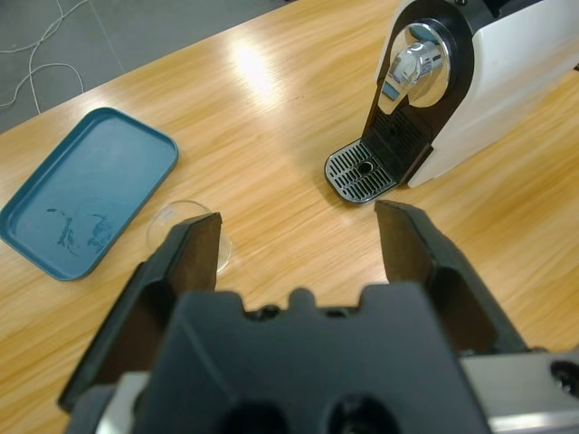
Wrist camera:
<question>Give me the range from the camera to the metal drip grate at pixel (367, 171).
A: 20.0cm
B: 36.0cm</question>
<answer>B: 36.0cm</answer>
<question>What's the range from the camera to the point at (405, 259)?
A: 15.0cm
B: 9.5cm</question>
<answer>B: 9.5cm</answer>
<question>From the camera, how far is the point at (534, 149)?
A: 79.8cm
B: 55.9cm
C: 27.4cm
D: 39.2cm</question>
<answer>D: 39.2cm</answer>
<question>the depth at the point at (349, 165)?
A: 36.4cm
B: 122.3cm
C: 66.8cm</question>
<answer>A: 36.4cm</answer>
